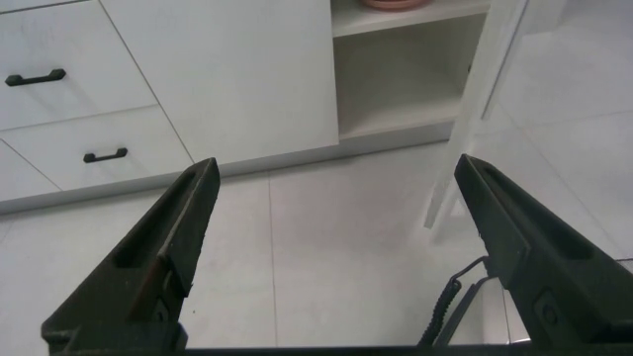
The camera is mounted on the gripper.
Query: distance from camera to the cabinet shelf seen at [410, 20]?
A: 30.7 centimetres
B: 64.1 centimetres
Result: B
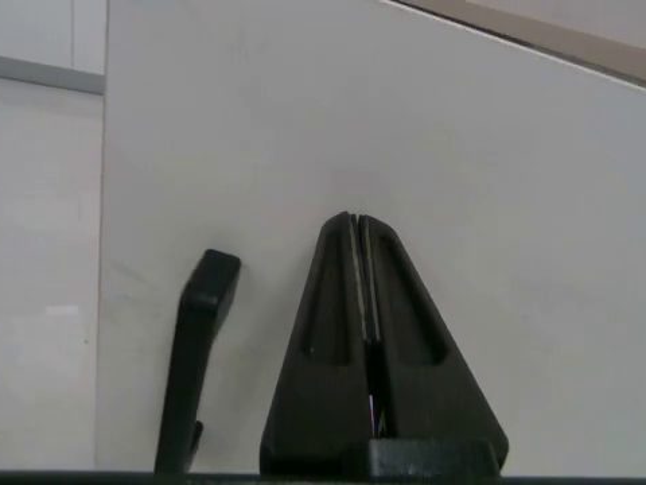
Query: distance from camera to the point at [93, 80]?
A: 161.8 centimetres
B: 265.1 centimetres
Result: A
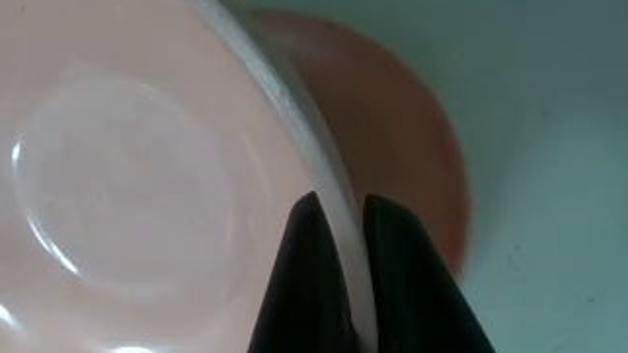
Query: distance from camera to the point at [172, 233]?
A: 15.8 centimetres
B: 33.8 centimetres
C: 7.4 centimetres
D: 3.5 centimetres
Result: A
